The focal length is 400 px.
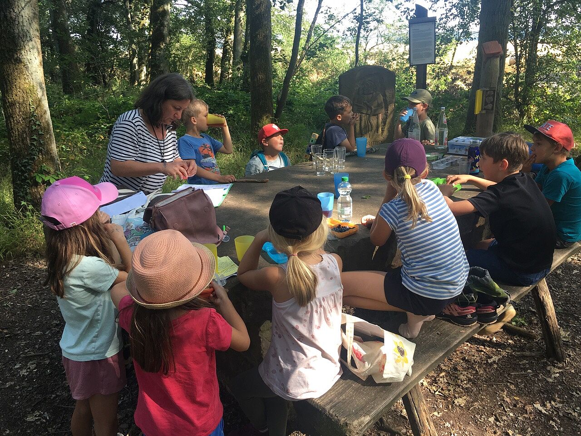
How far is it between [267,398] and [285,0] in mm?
8767

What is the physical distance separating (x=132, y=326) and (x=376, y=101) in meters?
5.65

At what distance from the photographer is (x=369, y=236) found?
7.82ft

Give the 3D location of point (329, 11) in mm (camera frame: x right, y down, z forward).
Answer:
(1362, -7174, 13984)

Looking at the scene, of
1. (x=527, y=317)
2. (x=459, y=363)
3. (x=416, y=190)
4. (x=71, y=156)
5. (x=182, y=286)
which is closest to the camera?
(x=182, y=286)

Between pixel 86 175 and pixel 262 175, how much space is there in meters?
3.33

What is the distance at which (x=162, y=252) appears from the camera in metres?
1.36

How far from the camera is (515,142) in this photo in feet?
8.13

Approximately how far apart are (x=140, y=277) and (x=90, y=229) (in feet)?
2.08

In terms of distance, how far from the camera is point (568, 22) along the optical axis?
29.0ft

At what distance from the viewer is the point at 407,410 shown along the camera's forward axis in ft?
6.82

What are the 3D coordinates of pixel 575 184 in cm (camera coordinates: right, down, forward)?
(201, -23, 284)

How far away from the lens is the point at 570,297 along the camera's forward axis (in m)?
3.68

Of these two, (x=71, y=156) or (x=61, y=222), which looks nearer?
(x=61, y=222)

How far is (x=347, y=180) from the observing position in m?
2.87

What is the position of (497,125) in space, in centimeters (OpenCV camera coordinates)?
(414, -185, 806)

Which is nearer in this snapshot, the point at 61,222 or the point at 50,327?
the point at 61,222

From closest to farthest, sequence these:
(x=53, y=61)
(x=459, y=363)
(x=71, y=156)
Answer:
(x=459, y=363)
(x=71, y=156)
(x=53, y=61)

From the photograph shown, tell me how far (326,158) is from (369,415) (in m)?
2.53

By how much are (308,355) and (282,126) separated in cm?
811

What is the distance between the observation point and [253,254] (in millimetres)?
1843

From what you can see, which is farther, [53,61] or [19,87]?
[53,61]

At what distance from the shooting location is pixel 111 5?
52.0 feet
